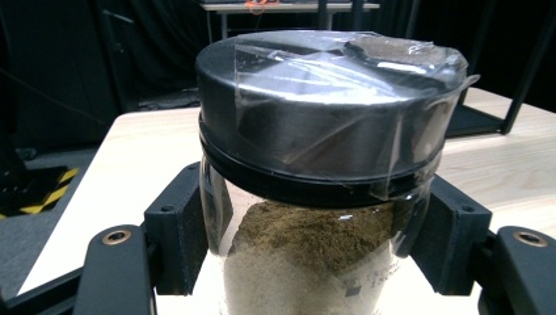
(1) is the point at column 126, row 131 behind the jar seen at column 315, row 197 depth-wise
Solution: Yes
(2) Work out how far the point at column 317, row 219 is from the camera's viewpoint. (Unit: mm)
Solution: That's 60 millimeters.
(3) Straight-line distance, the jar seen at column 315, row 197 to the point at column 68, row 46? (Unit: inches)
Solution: Approximately 65.9 inches.
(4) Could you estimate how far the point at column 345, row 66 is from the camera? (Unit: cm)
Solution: 6.3 centimeters, roughly.
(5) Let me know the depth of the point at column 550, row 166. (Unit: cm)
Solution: About 30.8 centimeters.
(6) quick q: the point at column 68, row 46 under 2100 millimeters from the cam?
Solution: Yes
